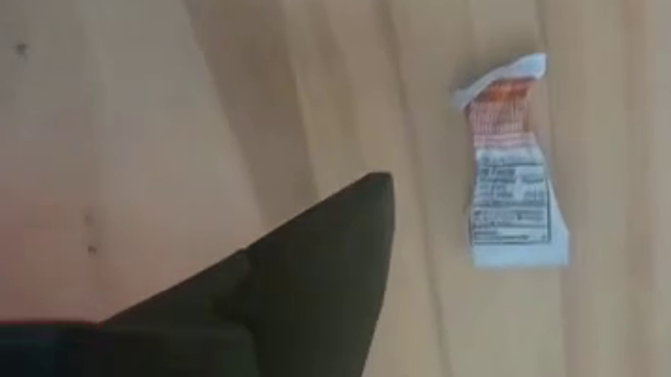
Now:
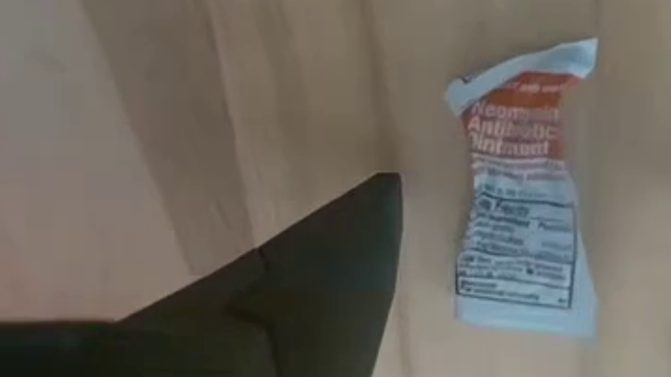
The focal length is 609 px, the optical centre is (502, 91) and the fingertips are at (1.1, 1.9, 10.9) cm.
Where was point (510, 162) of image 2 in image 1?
[498, 137]
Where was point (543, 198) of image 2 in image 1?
[523, 160]
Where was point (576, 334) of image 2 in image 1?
[557, 263]
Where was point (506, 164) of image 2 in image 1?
[496, 139]
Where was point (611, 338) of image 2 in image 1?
[582, 261]
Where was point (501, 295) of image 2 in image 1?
[501, 239]
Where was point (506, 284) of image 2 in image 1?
[504, 229]
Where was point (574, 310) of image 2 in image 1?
[553, 243]
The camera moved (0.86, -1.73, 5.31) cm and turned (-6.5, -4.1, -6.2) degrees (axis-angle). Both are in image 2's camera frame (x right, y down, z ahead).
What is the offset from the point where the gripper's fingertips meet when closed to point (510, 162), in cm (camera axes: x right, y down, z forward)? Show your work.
In image 1: (498, 137)
Lens distortion: small
With the camera's turn undone = (498, 137) rotated by (6.5, 4.1, 6.2) degrees = (540, 70)
Parallax in y = 70 − 162 = -92 px
Pixels from centre = 70 − 91 = -21 px
Depth = (focal length × move down − pixels from centre × move ahead) ÷ parallax = (609 × (-1.73) − (-21) × 5.31) ÷ (-92) = (-1053.57 − (-111.51)) ÷ (-92) = -942.06 ÷ (-92) = 10.2 cm
Right of the camera = (x − centre x) × depth ÷ focal length = (510 − 502) × 10.2 ÷ 609 = 0.1 cm
Down from the camera = (y − centre y) × depth ÷ focal length = (162 − 91) × 10.2 ÷ 609 = 1.2 cm
From the fingertips = (right, down, depth) − fingertips = (0.1, 1.2, 10.2) − (1.1, 1.9, 10.9) = (-1.0, -0.7, -0.7) cm
Would closing now pinch that exact spot? yes
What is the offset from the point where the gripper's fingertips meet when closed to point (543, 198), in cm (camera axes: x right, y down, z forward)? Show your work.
In image 1: (523, 160)
Lens distortion: small
With the camera's turn undone = (523, 160) rotated by (6.5, 4.1, 6.2) degrees = (563, 95)
Parallax in y = 95 − 198 = -103 px
Pixels from centre = 95 − 91 = 4 px
Depth = (focal length × move down − pixels from centre × move ahead) ÷ parallax = (609 × (-1.73) − 4 × 5.31) ÷ (-103) = (-1053.57 − 21.24) ÷ (-103) = -1074.81 ÷ (-103) = 10.4 cm
Right of the camera = (x − centre x) × depth ÷ focal length = (543 − 502) × 10.4 ÷ 609 = 0.7 cm
Down from the camera = (y − centre y) × depth ÷ focal length = (198 − 91) × 10.4 ÷ 609 = 1.8 cm
From the fingertips = (right, down, depth) − fingertips = (0.7, 1.8, 10.4) − (1.1, 1.9, 10.9) = (-0.4, -0.1, -0.5) cm
Would closing now pinch that exact spot? yes
